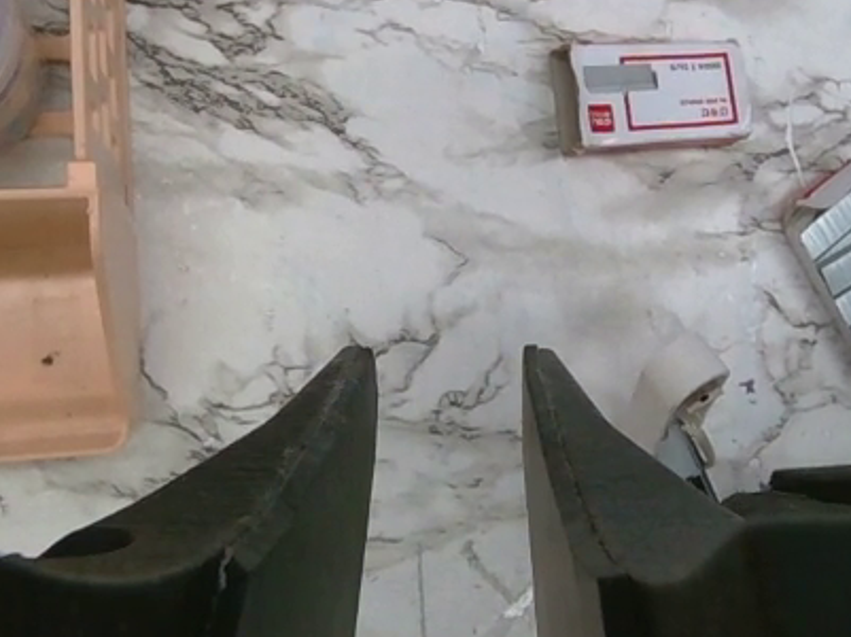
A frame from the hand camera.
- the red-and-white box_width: 1.5 inches
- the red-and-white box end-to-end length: 2.8 inches
